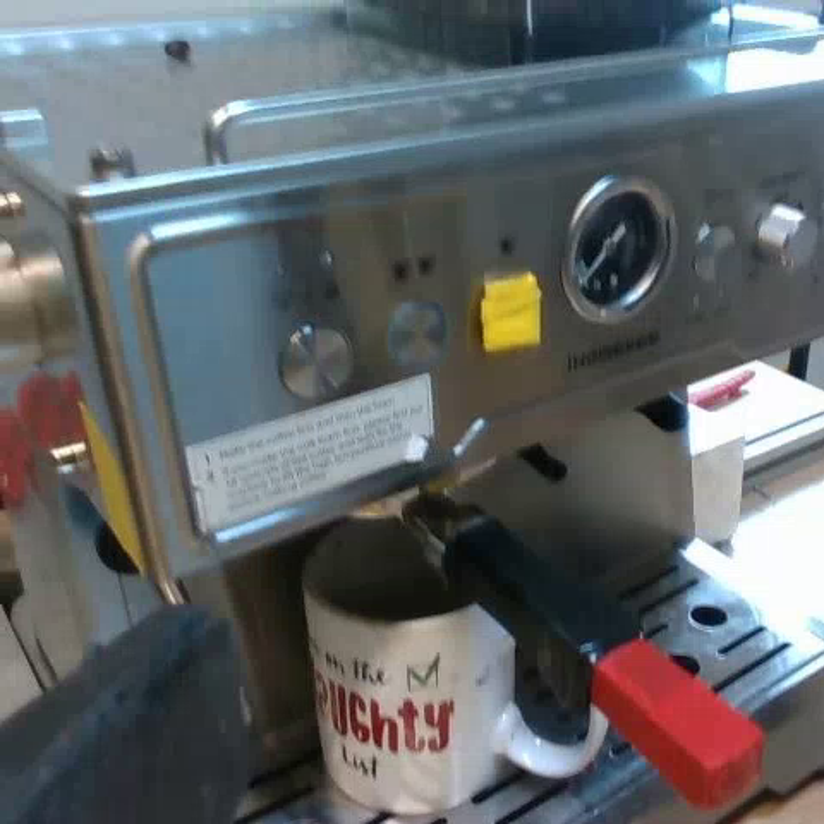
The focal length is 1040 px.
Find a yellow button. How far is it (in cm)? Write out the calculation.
Location: (508, 304)
Endpoints: (510, 275), (510, 349)
Span in the image = 349 - 275 = 74 px
Actual span: about 2.1 cm
Depth = focal length * actual span / span in the image = 1040 * 2.1 / 74 = 29.5 cm
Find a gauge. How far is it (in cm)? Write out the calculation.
Location: (624, 222)
Endpoints: (608, 321), (631, 179)
Span in the image = sqrt((631 - 608)^2 + (321 - 179)^2) = 144 px
Actual span: about 4.4 cm
Depth = focal length * actual span / span in the image = 1040 * 4.4 / 144 = 31.8 cm
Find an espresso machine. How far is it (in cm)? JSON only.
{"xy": [368, 256], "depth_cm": 26.2}
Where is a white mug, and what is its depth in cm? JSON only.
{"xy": [421, 721], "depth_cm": 38.7}
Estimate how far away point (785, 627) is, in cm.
51.4
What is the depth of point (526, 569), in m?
0.315
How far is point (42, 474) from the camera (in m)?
0.363
